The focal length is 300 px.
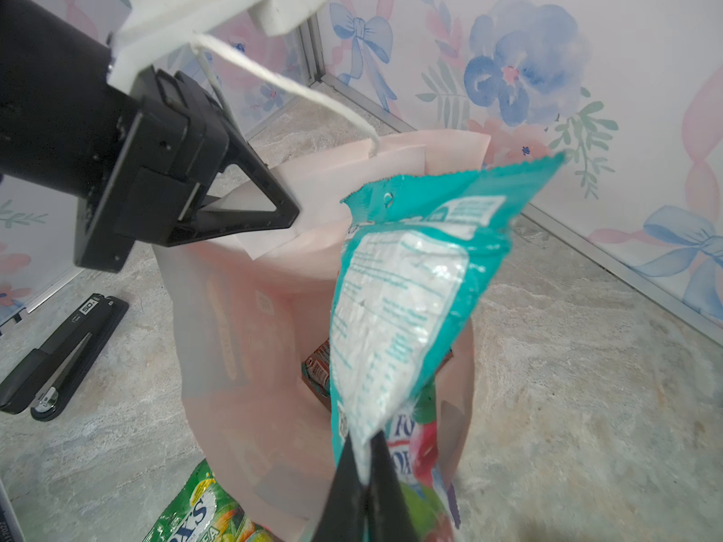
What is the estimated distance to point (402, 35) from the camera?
18.10 inches

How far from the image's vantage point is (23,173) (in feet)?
0.362

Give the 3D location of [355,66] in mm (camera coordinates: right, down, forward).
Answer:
(-11, -360, 573)

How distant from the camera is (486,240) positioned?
67mm

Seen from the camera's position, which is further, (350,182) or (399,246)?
(350,182)

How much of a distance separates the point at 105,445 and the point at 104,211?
416 millimetres

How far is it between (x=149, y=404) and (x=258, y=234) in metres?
0.329

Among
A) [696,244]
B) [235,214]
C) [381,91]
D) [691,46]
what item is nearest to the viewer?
[235,214]

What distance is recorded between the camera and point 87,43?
0.113m

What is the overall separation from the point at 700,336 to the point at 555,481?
0.261 m

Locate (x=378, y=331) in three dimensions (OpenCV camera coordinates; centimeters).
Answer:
(0.4, 1.5, 8.0)

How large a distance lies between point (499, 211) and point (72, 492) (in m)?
0.535

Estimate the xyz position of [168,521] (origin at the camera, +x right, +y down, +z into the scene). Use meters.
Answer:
(-0.207, 0.253, 0.331)

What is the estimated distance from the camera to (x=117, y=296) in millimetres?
456

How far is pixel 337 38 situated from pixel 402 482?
66.0cm

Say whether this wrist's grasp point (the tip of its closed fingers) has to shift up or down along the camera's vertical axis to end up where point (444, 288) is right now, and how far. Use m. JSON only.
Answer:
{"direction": "up", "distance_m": 0.047}

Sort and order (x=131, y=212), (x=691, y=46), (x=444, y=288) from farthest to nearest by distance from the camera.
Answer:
(x=691, y=46), (x=131, y=212), (x=444, y=288)

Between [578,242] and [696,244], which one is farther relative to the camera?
[578,242]

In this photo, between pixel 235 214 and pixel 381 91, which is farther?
pixel 381 91

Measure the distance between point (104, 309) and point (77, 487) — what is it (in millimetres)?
200

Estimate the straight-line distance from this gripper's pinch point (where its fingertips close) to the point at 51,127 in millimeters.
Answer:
144

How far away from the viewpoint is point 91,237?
0.357ft

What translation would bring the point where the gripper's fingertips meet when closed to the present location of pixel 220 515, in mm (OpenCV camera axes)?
(-147, 188, 225)

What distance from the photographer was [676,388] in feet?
1.170

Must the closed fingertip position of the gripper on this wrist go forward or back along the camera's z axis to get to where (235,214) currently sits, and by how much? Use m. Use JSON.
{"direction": "forward", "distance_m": 0.089}

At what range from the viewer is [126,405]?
39.5 cm

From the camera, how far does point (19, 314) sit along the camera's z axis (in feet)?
1.563
